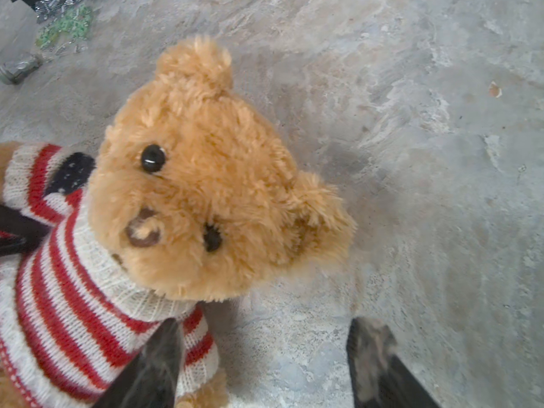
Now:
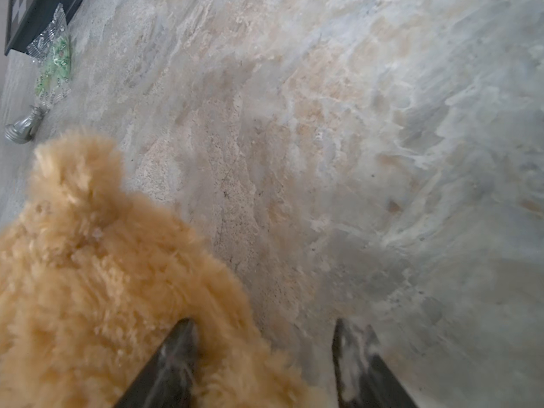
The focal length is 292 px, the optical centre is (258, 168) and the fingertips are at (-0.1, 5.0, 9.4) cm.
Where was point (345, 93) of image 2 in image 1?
[342, 75]
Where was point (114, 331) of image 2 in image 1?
[246, 139]
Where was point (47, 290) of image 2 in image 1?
[208, 112]
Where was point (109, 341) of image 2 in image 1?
[243, 144]
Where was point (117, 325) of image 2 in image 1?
[247, 137]
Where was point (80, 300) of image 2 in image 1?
[227, 121]
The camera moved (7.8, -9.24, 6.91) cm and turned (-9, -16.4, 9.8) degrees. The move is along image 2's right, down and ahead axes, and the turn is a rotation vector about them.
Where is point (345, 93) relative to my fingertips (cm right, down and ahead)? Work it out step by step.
In image 1: (342, 75)
Lens distortion: small
Without the rotation = (342, 75) rotated by (9, 16.4, -9.8) degrees = (428, -20)
Parallax in y = -20 - 93 = -113 px
Pixels from centre = -20 - 168 = -188 px
Depth = (focal length * move down - pixels from centre * move ahead) / parallax = (292 * (-9.24) - (-188) * 6.91) / (-113) = (-2698.08 - (-1299.08)) / (-113) = -1399 / (-113) = 12.4 cm
Right of the camera ~ 3.7 cm
Down from the camera ~ -3.0 cm
From the fingertips = (right, down, depth) - fingertips = (3.7, -3.0, 12.4) - (-0.1, 5.0, 9.4) = (3.8, -8.0, 3.0) cm
If I closed now, would that point be between the fingertips? no
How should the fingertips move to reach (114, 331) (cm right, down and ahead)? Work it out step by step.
In image 1: (246, 139)
Lens distortion: small
Without the rotation = (246, 139) rotated by (9, 16.4, -9.8) degrees = (322, 85)
Parallax in y = 85 - 331 = -246 px
Pixels from centre = 85 - 168 = -83 px
Depth = (focal length * move down - pixels from centre * move ahead) / parallax = (292 * (-9.24) - (-83) * 6.91) / (-246) = (-2698.08 - (-573.53)) / (-246) = -2124.55 / (-246) = 8.6 cm
Right of the camera ~ -4.3 cm
Down from the camera ~ 4.5 cm
From the fingertips = (right, down, depth) - fingertips = (-4.3, 4.5, 8.6) - (-0.1, 5.0, 9.4) = (-4.2, -0.5, -0.8) cm
If I closed now, would that point be between the fingertips? maybe
